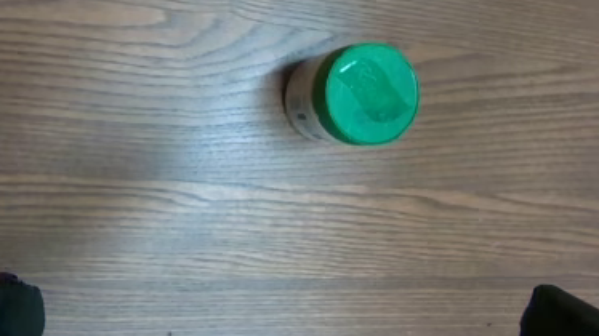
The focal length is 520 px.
**Question:** Please tell me the depth of the green-lidded jar seen at (354,87) as seen from the camera. Measure in centimetres.
**Answer:** 32.2 cm

**Question:** How far left or right should I steer the arm to line up with the green-lidded jar seen at (354,87) in centimetres?
**Answer:** 4.9 cm to the right

